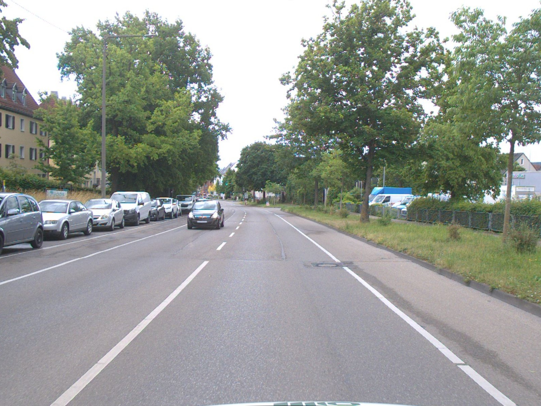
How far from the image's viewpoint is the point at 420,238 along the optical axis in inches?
686

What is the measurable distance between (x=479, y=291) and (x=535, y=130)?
5002mm

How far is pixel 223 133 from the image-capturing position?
73090mm

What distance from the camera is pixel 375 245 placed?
1900 cm

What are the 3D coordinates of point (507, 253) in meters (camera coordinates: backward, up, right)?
(-12.26, -1.09, 5.39)

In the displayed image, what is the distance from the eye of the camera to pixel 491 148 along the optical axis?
32.8 meters

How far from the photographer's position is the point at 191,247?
17.4 metres

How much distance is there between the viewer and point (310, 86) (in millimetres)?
28219

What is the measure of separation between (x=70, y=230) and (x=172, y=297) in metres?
13.9

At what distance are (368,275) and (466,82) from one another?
5.71 meters

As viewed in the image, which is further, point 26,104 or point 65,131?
point 26,104

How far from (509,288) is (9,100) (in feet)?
198

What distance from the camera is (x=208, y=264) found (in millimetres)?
13150

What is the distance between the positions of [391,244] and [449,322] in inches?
404

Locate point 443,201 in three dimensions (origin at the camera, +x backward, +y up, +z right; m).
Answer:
(-37.67, 0.11, 12.02)

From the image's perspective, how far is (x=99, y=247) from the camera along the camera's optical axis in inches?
687

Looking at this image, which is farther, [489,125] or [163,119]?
[163,119]

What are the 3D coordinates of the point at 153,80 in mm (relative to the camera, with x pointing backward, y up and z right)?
(-54733, 11636, -11708)

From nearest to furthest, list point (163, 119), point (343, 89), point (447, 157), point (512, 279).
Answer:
point (512, 279) < point (343, 89) < point (447, 157) < point (163, 119)

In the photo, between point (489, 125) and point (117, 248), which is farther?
point (117, 248)

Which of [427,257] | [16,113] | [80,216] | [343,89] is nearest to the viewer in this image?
[427,257]

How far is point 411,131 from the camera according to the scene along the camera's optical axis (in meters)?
27.8

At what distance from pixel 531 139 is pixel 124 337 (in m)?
10.5
